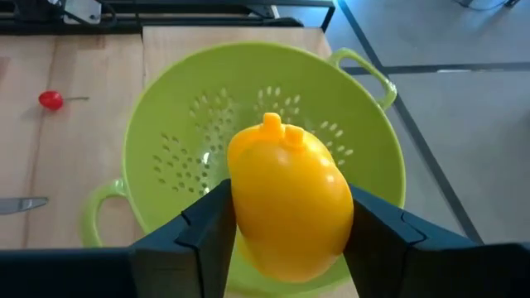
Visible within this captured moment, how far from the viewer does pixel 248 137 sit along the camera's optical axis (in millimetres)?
90

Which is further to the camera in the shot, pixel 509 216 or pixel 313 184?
pixel 509 216

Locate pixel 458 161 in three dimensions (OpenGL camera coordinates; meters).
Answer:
(1.163, -0.082, -1.593)

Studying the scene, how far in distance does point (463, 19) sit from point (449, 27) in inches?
9.66

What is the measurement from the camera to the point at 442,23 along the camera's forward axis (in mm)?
2297

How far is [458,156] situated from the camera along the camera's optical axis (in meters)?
1.614

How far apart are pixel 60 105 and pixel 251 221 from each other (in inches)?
15.49

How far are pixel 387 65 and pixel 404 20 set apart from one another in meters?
0.639

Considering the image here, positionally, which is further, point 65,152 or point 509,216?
point 509,216

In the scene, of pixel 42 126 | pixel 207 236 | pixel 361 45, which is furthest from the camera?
pixel 361 45

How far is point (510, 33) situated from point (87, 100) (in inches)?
130.65

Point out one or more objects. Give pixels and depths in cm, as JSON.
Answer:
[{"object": "yellow fruit", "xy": [289, 198], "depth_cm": 8.0}]

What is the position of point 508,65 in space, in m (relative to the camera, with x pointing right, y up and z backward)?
(1.983, 0.671, -2.155)

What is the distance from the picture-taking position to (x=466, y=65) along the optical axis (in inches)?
81.28

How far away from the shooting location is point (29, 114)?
352 mm

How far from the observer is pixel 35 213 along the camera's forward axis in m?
0.298

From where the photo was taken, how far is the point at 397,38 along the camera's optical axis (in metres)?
2.090

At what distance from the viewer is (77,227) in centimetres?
29.9
